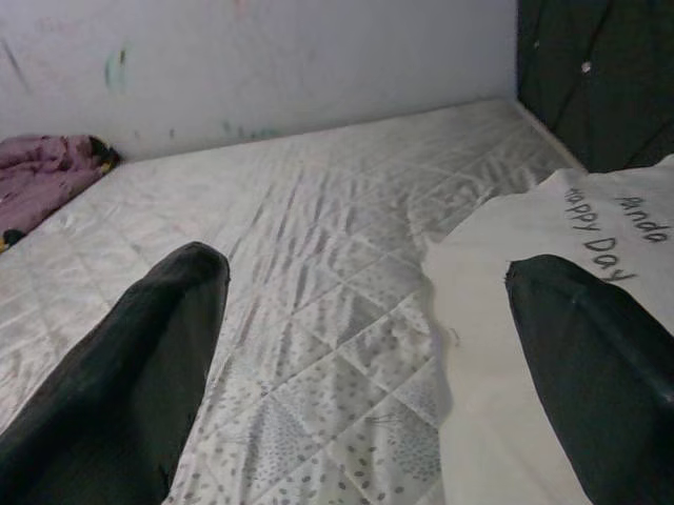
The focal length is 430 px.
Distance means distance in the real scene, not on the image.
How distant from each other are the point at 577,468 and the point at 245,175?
3.571 feet

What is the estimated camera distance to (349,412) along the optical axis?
46.8 centimetres

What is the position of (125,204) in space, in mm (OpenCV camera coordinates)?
(-559, -114, 1119)

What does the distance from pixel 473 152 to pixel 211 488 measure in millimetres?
795

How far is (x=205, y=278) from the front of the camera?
0.281 ft

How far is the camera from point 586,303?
0.07m

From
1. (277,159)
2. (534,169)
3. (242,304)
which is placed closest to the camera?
(242,304)

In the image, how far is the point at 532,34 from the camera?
96.1 centimetres

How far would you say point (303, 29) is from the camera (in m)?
1.16

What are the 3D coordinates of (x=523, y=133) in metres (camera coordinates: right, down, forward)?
(0.410, -0.256, 0.951)

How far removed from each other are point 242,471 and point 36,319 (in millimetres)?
552

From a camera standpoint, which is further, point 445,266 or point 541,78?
point 541,78

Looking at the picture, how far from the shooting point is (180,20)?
1188mm

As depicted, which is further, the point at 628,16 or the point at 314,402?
the point at 628,16

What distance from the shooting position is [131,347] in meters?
0.06

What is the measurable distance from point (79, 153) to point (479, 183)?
3.885ft

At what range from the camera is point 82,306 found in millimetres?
754

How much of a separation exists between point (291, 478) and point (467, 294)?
0.25 metres

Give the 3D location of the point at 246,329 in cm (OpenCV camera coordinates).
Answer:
(-13.1, 11.7, 61.1)

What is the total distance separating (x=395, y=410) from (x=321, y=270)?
285 mm

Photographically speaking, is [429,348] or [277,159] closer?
[429,348]

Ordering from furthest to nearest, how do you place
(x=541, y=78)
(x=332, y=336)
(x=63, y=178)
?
1. (x=63, y=178)
2. (x=541, y=78)
3. (x=332, y=336)

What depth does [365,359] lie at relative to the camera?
52.7 cm
